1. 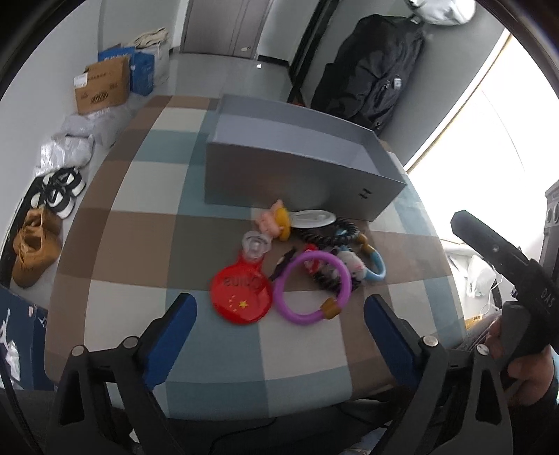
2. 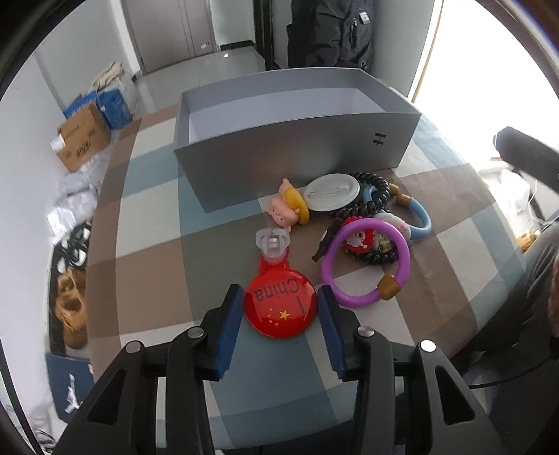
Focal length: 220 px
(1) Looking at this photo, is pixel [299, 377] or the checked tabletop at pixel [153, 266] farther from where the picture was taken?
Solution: The checked tabletop at pixel [153, 266].
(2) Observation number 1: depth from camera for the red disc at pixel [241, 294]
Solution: About 5.5 inches.
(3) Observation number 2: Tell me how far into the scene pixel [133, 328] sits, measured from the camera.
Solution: About 4.5 inches.
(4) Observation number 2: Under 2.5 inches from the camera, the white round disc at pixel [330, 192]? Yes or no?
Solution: No.
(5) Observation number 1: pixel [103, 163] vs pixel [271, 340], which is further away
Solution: Pixel [103, 163].
